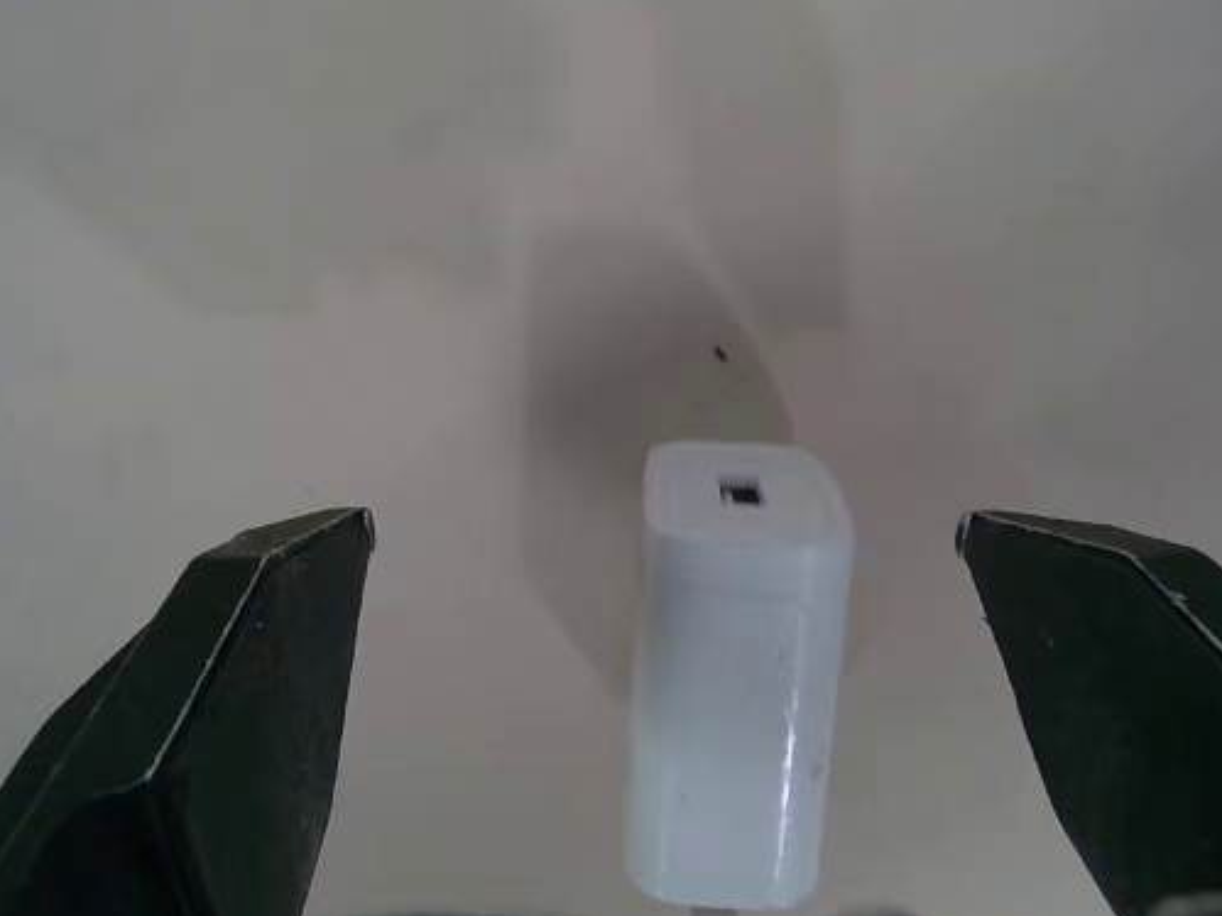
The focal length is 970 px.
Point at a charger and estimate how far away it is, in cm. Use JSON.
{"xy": [738, 674], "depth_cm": 10.8}
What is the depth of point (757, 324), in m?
0.138
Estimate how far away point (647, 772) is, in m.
0.114
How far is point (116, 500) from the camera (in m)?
0.149
